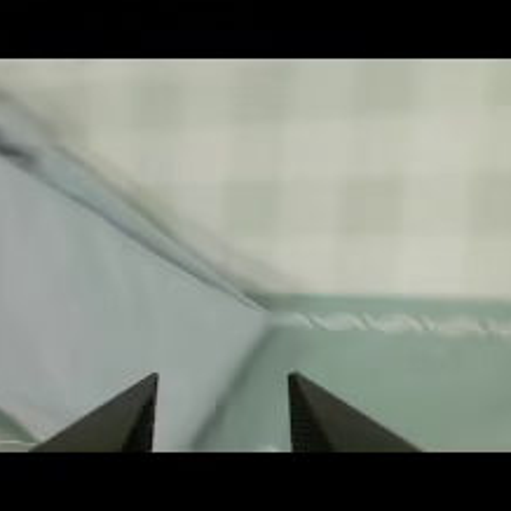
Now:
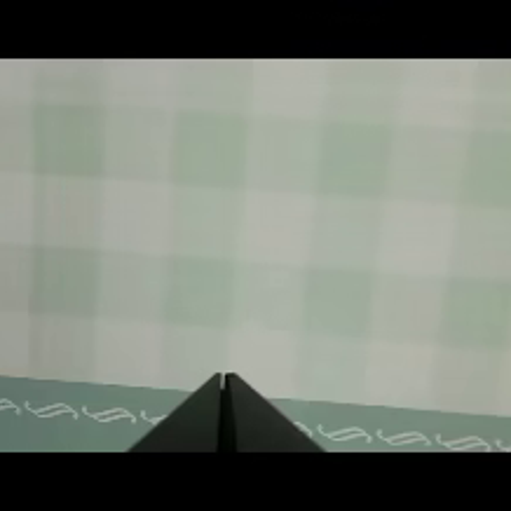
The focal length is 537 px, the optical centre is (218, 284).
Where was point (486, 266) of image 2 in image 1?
out of view
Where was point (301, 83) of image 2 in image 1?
out of view
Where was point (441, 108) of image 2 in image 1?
out of view
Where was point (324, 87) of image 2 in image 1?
out of view
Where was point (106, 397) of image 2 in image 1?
[287, 299]
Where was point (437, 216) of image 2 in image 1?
out of view
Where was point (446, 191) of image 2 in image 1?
out of view
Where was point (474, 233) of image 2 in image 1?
out of view
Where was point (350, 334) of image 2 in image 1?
out of view
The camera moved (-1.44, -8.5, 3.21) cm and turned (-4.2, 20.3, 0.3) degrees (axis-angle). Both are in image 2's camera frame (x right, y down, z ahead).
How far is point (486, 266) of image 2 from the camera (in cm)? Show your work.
Same point in image 1: out of view, so can't triangulate
Estimated depth ≈ 30.8 cm
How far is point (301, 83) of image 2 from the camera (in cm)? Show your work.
Same point in image 1: out of view, so can't triangulate
Estimated depth ≈ 29.4 cm
